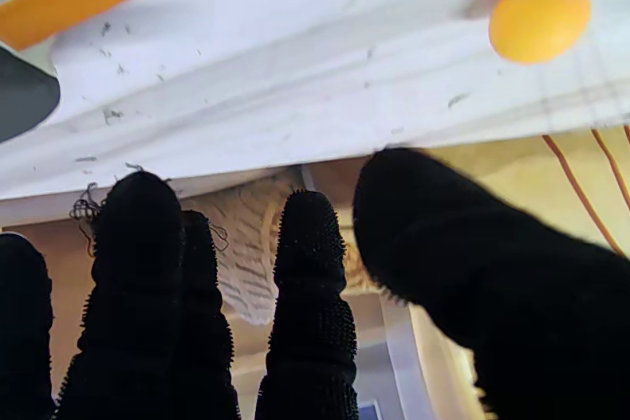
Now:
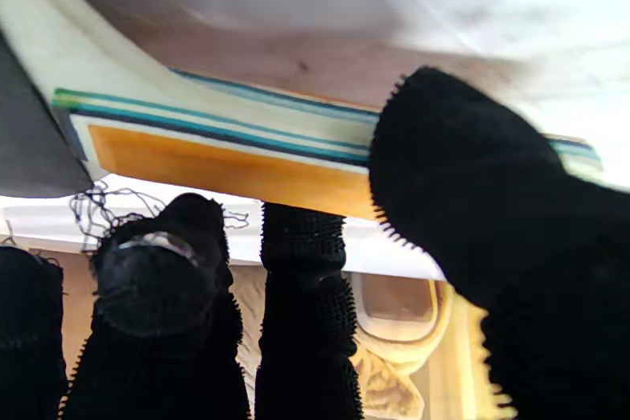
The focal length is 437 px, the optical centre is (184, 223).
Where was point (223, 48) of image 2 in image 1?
out of view
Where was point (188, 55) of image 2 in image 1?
out of view
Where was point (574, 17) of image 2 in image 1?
out of view
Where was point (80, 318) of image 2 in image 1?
[66, 276]
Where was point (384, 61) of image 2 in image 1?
out of view
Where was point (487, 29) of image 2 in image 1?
out of view
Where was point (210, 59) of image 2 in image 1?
out of view
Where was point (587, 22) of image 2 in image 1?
out of view
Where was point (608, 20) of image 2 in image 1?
out of view
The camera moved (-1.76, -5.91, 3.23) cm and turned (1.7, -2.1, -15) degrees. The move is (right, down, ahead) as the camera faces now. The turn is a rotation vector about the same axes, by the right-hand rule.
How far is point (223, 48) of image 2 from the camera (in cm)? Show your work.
Match in image 1: out of view, so can't triangulate
Depth ≈ 8.9 cm
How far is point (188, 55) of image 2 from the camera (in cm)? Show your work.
Match in image 1: out of view, so can't triangulate
Depth ≈ 9.2 cm
